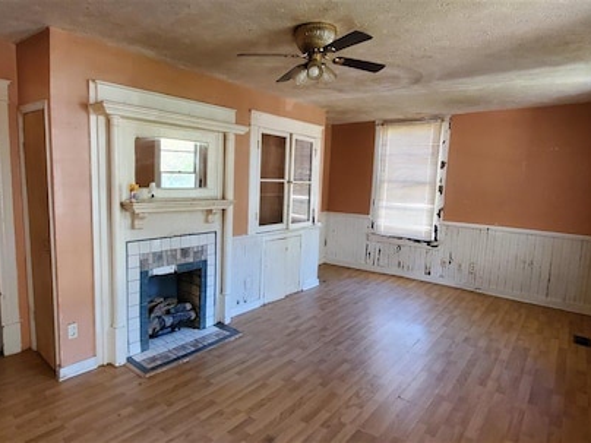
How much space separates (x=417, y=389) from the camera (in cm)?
284

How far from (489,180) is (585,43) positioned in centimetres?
274

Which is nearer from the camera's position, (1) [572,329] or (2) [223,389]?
(2) [223,389]

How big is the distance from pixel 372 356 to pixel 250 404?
1.26m

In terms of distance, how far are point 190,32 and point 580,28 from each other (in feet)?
7.68

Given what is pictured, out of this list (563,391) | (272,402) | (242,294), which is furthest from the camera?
(242,294)

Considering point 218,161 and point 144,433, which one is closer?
point 144,433

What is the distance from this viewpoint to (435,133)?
5557 mm

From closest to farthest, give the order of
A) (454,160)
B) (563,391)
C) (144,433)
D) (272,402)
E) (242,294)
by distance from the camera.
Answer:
(144,433), (272,402), (563,391), (242,294), (454,160)

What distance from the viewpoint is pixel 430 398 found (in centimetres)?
274

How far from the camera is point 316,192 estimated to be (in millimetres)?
5088

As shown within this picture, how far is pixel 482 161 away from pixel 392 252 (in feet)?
5.72

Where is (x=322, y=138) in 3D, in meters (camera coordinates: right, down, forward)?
(0.33, -1.12, 5.11)

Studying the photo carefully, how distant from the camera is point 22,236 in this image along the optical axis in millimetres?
2707

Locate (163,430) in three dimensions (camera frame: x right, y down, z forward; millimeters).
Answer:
(-792, 1239, 2123)

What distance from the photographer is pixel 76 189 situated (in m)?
2.49

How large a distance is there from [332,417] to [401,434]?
41 cm

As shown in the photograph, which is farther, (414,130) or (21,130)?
(414,130)

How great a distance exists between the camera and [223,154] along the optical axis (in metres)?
3.48

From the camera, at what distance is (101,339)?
2742 millimetres

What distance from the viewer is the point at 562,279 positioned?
16.1 feet

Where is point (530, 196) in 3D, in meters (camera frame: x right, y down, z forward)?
(2.86, -0.31, 5.04)

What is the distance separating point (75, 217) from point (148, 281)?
0.96m
